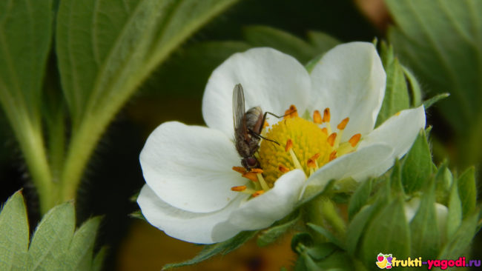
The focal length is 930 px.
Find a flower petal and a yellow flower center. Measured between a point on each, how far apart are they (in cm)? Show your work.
Flower petal: pixel (257, 84), depth ≈ 8.0 cm
Yellow flower center: pixel (296, 148), depth ≈ 7.5 cm
Offset in the image plane ≈ 0.6 cm
Depth offset = 8.0 − 7.5 = 0.5 cm
Straight-line distance = √(offset in the image plane² + depth offset²) = √(0.6² + 0.5²) = 0.8 cm
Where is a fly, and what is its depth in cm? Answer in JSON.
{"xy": [248, 129], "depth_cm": 7.6}
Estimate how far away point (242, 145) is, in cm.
7.6
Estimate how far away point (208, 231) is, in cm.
7.1
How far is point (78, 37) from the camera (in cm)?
8.3
